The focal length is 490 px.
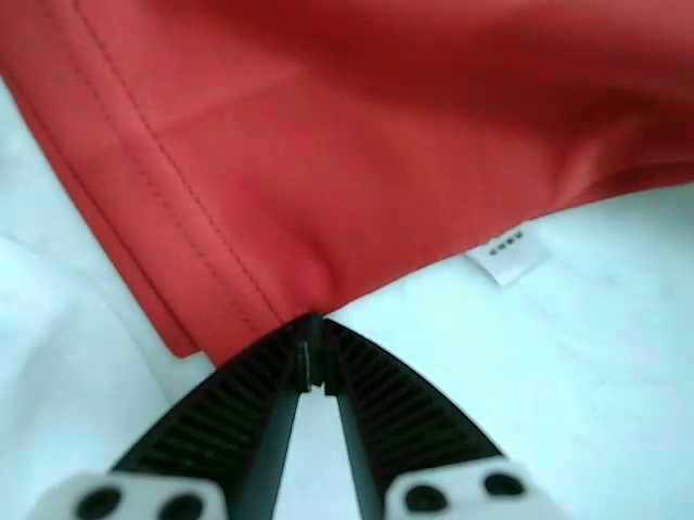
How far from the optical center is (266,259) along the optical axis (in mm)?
128

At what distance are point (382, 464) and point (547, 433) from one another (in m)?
0.073

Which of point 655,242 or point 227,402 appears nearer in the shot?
point 227,402

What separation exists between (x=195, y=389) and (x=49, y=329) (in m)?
0.059

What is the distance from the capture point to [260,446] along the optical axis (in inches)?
3.40

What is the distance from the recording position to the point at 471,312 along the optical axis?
12.9 centimetres

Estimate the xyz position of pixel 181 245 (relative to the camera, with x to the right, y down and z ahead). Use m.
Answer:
(-0.042, -0.004, 0.126)

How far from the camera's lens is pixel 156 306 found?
5.13 inches

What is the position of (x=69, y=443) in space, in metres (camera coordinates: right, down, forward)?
(-0.079, 0.052, 0.140)

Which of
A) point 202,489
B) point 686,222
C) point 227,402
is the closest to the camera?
point 202,489

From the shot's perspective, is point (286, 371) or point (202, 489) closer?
point (202, 489)

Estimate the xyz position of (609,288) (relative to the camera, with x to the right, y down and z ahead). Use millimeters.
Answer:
(67, 7, 125)

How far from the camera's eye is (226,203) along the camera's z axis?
0.126 metres

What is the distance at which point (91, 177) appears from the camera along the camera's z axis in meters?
0.125

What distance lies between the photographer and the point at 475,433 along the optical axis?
0.294ft

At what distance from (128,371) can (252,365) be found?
49 mm

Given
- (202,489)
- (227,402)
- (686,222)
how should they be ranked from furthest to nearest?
(686,222)
(227,402)
(202,489)

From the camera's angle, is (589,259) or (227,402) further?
(589,259)

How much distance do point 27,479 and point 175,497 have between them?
0.103 metres

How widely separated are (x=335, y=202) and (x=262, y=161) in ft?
0.070

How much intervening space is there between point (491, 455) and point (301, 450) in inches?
2.73

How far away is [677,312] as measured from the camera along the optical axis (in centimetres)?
12.5

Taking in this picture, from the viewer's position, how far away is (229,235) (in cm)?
12.6
